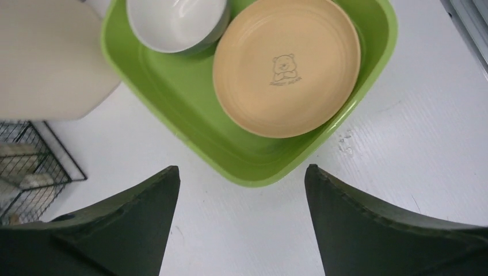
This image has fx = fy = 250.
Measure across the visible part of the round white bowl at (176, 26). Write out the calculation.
Actual size ~ 13.6 cm
Edge pixels: (130, 26), (226, 26)
Size in pixels = 226 - 130 = 96 px
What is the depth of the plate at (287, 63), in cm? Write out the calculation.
Actual size ~ 20.0 cm
Edge pixels: (213, 69), (358, 69)
Size in pixels = 358 - 213 = 145 px
Distance from the camera = focal length * actual size / size in pixels = 250 * 20.0 / 145 = 34.5 cm
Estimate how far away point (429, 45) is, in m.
0.323
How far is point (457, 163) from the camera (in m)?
0.315
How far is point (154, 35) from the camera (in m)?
0.373
